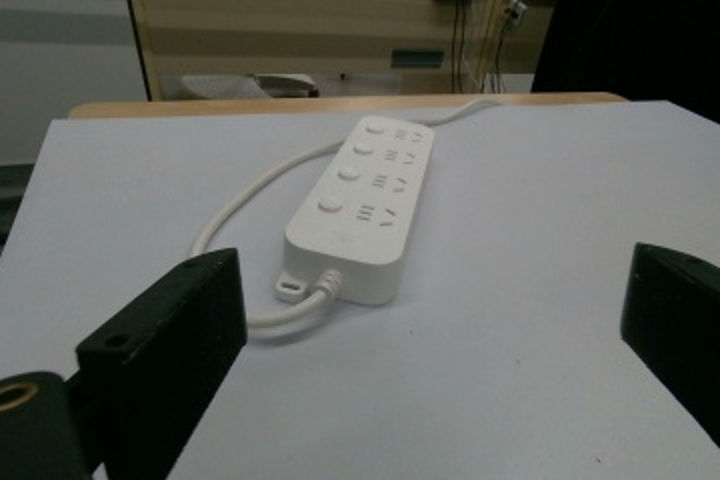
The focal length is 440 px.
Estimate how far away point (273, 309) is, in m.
0.24
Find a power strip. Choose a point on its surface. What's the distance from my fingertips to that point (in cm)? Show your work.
Where the fingertips would meet: pixel (425, 269), depth ~ 11.4 cm
Power strip: pixel (349, 229), depth ~ 25.2 cm
Ahead = object depth - fingertip depth = 25.2 - 11.4 = 13.8 cm
Right of the fingertips ~ -3.2 cm
Down from the fingertips ~ -1.4 cm
Total distance = sqrt(ahead**2 + right**2 + down**2) = sqrt(13.8**2 + (-3.2)**2 + (-1.4)**2) = 14.2 cm
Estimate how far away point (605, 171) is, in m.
0.44
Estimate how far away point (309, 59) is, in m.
1.50
